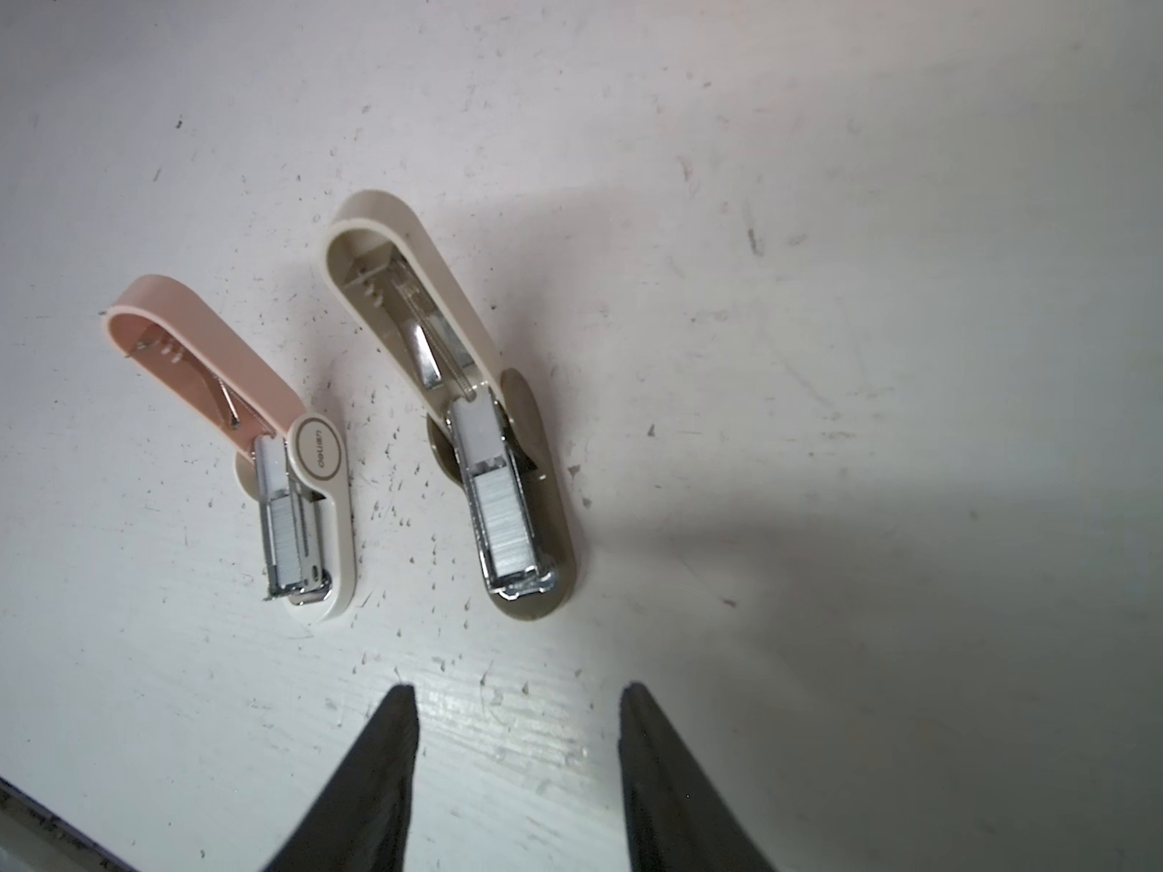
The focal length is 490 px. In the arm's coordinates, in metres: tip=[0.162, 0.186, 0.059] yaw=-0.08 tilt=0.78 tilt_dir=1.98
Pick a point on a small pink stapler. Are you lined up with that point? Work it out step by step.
Small pink stapler: at (168, 331)
Spot straight below the gripper: (586, 652)
Offset right in the picture ≈ -0.096 m
Offset up in the picture ≈ 0.083 m
Picture right, in the arm's axes = (cos(yaw), sin(yaw)) = (cos(-0.08), sin(-0.08)) = (0.997, -0.080)
Picture up, in the arm's axes = (-sin(yaw), cos(yaw)) = (0.080, 0.997)
Move = offset right * picture right + offset up * picture up = -0.096 * (0.997, -0.080) + 0.083 * (0.080, 0.997) = (-0.089, 0.090) m
Goal = tip + move = (0.162, 0.186) + (-0.089, 0.090) = (0.073, 0.276) m
Distance to move = sqrt((-0.089)^2 + 0.090^2) = 0.127 m
Lined up (within 0.02 m)? 0.127 >= 0.02, so no
